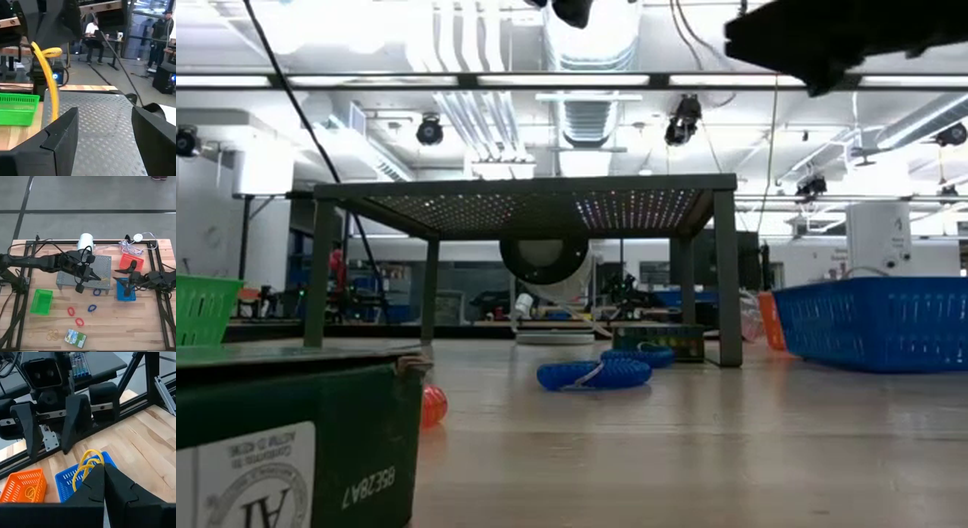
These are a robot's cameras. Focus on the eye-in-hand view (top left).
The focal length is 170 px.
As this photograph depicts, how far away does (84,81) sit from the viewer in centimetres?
349.2

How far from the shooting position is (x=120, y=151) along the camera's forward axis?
269mm

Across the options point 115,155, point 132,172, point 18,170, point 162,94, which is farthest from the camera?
point 162,94

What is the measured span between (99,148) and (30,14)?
210 millimetres

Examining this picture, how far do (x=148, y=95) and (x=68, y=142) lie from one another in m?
3.40

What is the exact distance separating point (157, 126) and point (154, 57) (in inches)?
193.60

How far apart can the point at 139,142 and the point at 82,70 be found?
13.688 feet

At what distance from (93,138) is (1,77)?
260.6 cm

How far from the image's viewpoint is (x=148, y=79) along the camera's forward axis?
427.5 cm

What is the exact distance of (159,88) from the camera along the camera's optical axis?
3543 millimetres

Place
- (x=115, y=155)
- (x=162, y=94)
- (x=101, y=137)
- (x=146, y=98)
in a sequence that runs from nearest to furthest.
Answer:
(x=115, y=155)
(x=101, y=137)
(x=146, y=98)
(x=162, y=94)

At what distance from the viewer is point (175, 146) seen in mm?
61

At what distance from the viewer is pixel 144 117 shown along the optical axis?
0.09 m

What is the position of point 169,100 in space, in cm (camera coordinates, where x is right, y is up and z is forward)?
(154.1, -23.2, 316.1)

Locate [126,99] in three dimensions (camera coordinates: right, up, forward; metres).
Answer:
(0.104, -0.030, 0.456)

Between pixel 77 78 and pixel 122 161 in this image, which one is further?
pixel 77 78

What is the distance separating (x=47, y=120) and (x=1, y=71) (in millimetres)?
2792

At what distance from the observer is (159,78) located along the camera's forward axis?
3581 millimetres

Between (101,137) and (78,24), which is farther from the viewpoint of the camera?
(101,137)

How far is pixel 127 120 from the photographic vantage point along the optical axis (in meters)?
0.35

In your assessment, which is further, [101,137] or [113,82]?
[113,82]

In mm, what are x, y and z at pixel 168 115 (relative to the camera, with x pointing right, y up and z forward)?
(157, -53, 326)

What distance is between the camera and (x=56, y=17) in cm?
17.0
